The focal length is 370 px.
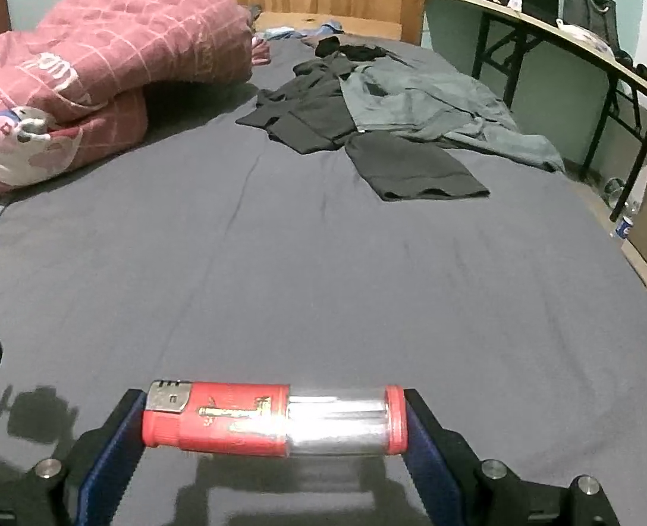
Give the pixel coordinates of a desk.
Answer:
(555, 38)

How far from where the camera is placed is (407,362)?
0.226m

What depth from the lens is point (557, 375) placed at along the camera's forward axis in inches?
8.63

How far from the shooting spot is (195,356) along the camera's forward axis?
0.220 metres

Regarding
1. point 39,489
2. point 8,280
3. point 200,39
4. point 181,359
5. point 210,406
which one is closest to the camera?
point 39,489

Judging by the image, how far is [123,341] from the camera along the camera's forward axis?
22.2 cm

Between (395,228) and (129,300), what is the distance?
0.776 feet

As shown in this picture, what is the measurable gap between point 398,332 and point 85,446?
0.208 m

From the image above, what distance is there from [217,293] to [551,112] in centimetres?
206.6

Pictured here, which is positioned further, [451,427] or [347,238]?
[347,238]

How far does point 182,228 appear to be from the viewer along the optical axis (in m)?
0.318

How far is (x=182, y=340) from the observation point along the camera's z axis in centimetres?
22.9

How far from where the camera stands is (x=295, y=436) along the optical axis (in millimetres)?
96

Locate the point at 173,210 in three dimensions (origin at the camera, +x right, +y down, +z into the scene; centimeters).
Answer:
(-14.7, -5.5, 33.9)

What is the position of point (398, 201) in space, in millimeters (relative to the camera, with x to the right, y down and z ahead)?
(78, -64, 368)

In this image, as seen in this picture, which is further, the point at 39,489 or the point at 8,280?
the point at 8,280

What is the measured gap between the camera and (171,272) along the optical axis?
275 millimetres

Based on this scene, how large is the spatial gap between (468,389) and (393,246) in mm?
141
